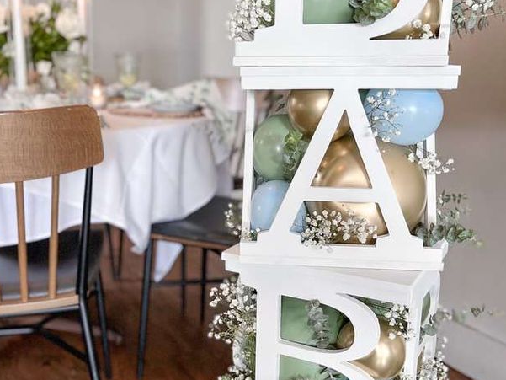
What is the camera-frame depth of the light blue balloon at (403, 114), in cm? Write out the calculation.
Edge pixels: (366, 114), (443, 114)
Real size parallel to the image plane: about 11.8 cm
Size in the image = 443 - 366 = 77 px
Focal length: about 610 px
Depth = focal length * real size / size in the image = 610 * 11.8 / 77 = 93.5 cm
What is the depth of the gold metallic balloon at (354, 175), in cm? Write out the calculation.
Edge pixels: (315, 175), (425, 205)
Real size parallel to the image plane: about 17.8 cm
Size in the image = sqrt((425 - 315)^2 + (205 - 175)^2) = 114 px
Depth = focal length * real size / size in the image = 610 * 17.8 / 114 = 95.2 cm
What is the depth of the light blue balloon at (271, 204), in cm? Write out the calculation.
Edge pixels: (250, 206), (305, 206)
Real size parallel to the image plane: about 9.0 cm
Size in the image = 305 - 250 = 55 px
Depth = focal length * real size / size in the image = 610 * 9.0 / 55 = 99.8 cm
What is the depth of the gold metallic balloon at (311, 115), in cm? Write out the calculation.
Edge pixels: (288, 115), (347, 115)
Real size parallel to the image plane: about 9.3 cm
Size in the image = 347 - 288 = 59 px
Depth = focal length * real size / size in the image = 610 * 9.3 / 59 = 96.2 cm
